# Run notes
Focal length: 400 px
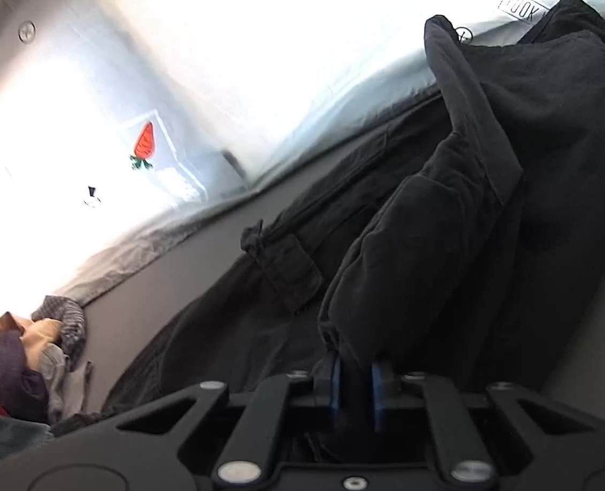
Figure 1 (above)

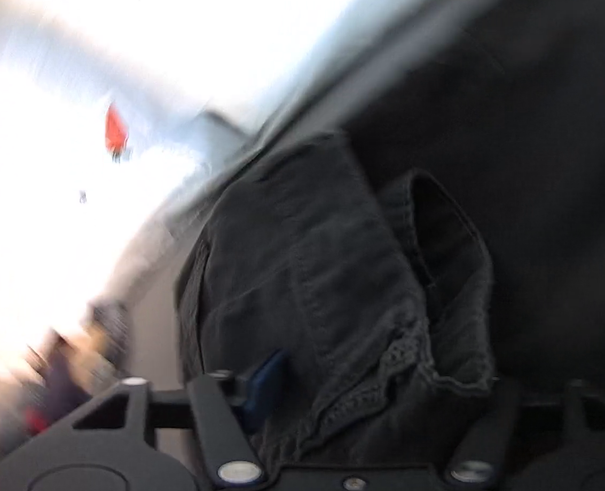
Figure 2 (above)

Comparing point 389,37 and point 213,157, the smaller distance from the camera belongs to point 389,37.
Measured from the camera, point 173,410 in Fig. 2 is 8.6cm away.
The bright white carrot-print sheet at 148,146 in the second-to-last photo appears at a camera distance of 50.5cm.
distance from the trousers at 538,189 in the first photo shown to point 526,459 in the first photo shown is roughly 28.3cm
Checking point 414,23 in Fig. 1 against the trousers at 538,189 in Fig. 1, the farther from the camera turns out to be point 414,23 in Fig. 1.
